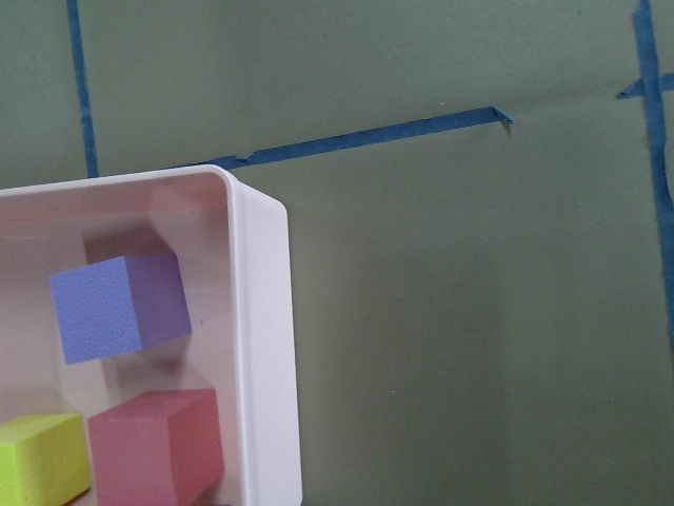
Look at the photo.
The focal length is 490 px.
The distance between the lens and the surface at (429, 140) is 12.7 in.
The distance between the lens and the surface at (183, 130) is 14.5 in.
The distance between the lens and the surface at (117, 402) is 15.2 in.
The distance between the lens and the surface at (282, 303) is 12.8 in.
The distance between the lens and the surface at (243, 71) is 14.0 in.
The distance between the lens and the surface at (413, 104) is 12.8 in.
